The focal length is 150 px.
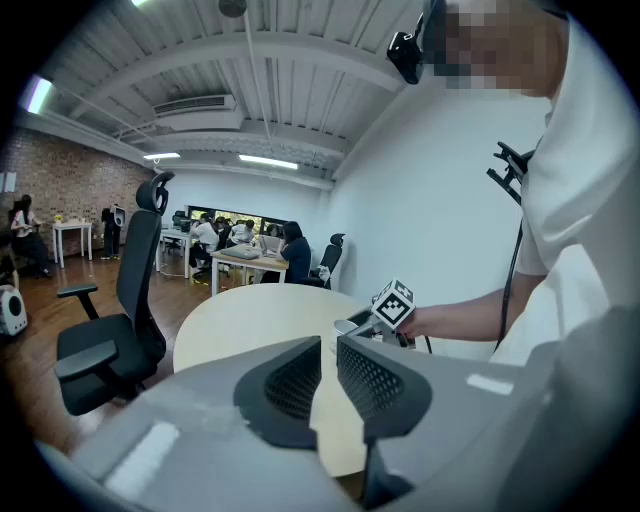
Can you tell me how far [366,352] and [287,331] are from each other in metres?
0.519

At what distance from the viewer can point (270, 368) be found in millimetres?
61

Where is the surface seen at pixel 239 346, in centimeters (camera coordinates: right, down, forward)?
(-25.2, 27.0, 38.6)

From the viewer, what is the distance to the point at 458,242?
21.76 inches

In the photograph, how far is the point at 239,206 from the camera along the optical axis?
3.265 m

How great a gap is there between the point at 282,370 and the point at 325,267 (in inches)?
70.82

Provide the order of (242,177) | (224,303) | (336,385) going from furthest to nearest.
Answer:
(242,177) > (224,303) > (336,385)

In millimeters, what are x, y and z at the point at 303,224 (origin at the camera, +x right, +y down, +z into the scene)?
(-454, -785, 3496)

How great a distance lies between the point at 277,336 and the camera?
0.480 m

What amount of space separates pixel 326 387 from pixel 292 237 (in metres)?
1.438

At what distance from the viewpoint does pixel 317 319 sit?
0.649 meters

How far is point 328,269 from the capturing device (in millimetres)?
1834

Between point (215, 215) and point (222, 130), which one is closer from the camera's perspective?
point (222, 130)

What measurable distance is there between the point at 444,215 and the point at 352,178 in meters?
1.637

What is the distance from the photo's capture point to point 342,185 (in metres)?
2.394

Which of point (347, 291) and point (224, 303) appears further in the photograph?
point (347, 291)

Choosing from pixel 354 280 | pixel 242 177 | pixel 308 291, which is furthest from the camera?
pixel 242 177

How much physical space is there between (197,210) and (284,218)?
8.139ft

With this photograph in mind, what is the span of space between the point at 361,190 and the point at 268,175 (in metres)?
2.274

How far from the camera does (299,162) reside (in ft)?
9.892

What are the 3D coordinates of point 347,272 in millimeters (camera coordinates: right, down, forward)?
(291, 175, 1756)

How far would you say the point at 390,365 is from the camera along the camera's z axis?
0.061 m

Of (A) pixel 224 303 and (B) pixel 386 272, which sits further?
(B) pixel 386 272
